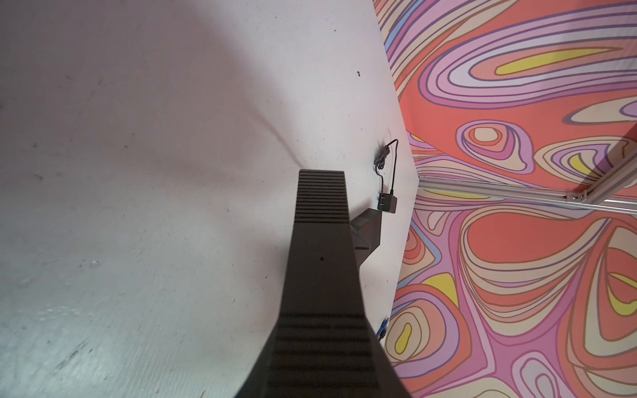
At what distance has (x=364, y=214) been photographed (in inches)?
15.67

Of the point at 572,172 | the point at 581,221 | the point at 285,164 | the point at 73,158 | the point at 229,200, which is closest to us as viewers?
the point at 73,158

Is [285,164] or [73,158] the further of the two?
[285,164]

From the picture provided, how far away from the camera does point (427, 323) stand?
2.343ft

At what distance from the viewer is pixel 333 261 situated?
0.249ft

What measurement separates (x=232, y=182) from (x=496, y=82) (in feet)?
1.75

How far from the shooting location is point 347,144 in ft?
1.09

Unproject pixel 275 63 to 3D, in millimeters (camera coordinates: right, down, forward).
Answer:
(-41, -111, 200)

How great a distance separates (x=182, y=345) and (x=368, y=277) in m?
0.39

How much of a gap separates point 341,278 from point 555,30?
20.19 inches

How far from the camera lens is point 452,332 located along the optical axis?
67.7cm

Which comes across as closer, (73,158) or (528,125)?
(73,158)

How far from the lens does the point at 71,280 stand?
0.367 feet

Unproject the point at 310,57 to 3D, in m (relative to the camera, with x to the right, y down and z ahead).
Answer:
(-0.011, -0.137, 0.237)

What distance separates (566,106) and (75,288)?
725mm

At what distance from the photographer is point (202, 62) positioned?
0.489ft

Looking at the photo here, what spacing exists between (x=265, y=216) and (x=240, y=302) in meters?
0.08

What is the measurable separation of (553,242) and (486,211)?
17.4 centimetres

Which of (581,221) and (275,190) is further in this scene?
(581,221)

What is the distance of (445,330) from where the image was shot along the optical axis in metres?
0.69

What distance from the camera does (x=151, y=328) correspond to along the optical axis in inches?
5.72

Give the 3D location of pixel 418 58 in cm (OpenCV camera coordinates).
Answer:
(19.4, -25.5, 44.4)

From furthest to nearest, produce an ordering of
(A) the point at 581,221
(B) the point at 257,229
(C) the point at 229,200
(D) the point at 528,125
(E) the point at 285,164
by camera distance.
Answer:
(A) the point at 581,221
(D) the point at 528,125
(E) the point at 285,164
(B) the point at 257,229
(C) the point at 229,200
